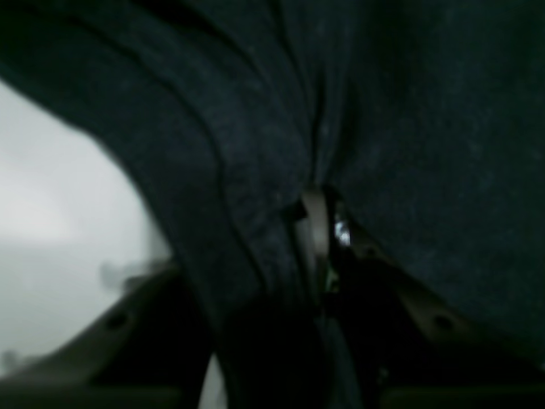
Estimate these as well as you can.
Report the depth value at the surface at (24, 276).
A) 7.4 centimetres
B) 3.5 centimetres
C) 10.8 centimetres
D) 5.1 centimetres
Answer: C
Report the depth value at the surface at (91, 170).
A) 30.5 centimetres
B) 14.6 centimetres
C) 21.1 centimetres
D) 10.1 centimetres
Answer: D
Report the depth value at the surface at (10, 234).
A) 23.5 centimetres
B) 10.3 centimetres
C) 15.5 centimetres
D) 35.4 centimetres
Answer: B
